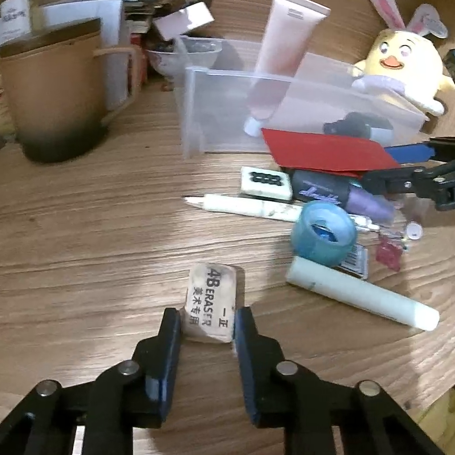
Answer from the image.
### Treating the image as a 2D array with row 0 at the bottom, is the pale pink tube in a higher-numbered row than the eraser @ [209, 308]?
yes

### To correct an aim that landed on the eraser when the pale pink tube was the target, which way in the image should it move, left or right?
right

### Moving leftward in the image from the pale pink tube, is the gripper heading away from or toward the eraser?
toward

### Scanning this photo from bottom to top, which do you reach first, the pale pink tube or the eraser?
the eraser

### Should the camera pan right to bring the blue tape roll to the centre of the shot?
yes

